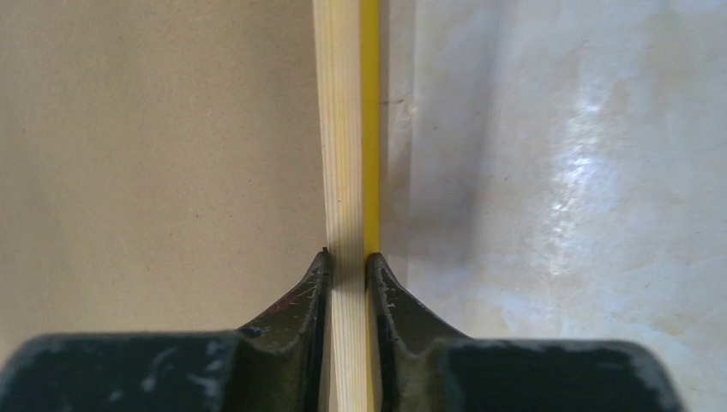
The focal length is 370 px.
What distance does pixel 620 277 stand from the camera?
0.432ft

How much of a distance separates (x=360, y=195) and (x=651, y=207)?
9.6cm

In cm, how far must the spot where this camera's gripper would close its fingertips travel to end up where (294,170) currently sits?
4.5

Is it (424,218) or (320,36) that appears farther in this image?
(424,218)

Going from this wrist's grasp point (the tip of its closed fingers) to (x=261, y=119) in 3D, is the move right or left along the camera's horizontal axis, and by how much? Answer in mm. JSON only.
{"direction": "left", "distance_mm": 38}

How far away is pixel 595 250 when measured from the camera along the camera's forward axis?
0.131 meters

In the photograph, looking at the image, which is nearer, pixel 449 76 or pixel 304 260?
pixel 449 76

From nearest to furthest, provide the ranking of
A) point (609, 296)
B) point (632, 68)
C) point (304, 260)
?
point (632, 68) → point (609, 296) → point (304, 260)

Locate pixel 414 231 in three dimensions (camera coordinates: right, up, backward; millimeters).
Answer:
(20, -9, -150)

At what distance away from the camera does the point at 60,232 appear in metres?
0.215

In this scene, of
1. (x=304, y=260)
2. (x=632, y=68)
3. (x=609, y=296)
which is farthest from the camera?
(x=304, y=260)

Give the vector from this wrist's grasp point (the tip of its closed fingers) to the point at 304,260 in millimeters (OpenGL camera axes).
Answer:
(-23, -4, -24)

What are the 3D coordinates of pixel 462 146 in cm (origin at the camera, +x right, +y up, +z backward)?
(3.5, 2.2, -13.2)

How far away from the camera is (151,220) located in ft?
0.623

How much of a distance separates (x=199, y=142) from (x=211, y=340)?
149 mm

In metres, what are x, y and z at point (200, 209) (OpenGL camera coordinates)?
(-0.079, -0.001, -0.179)

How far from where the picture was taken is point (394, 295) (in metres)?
0.097

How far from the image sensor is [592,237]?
130mm

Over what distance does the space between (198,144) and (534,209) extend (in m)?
0.142

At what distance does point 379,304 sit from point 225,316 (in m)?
0.139

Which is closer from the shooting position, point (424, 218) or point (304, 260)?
point (424, 218)

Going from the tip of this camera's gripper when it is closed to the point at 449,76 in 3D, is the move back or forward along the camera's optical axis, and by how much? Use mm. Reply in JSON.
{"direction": "back", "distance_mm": 24}

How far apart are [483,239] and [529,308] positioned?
0.035 m

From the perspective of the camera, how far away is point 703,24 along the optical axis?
0.329 feet

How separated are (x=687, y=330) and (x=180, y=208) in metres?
0.217

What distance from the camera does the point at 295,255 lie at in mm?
173

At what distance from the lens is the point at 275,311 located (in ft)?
0.284
